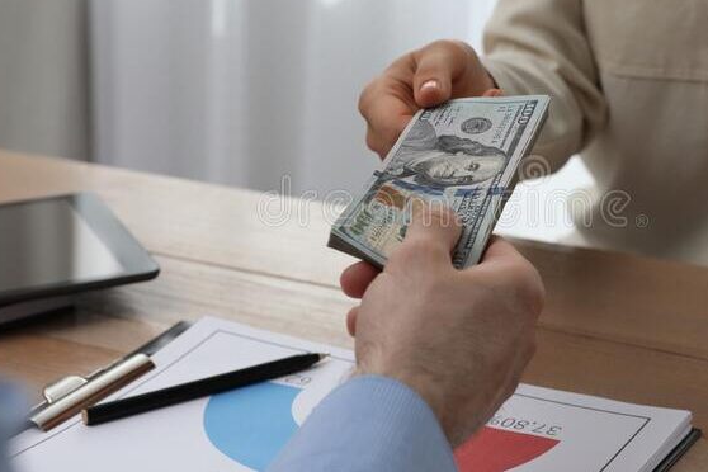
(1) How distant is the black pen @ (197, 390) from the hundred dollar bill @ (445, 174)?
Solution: Roughly 17.6 cm in a straight line.
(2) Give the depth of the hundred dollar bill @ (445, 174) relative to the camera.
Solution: It's roughly 99.1 cm from the lens.
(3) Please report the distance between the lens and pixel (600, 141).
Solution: The camera is 138.3 cm from pixel (600, 141).
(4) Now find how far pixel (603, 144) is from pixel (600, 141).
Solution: roughly 0.3 cm
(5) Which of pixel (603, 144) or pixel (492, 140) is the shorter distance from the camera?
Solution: Looks like pixel (492, 140).
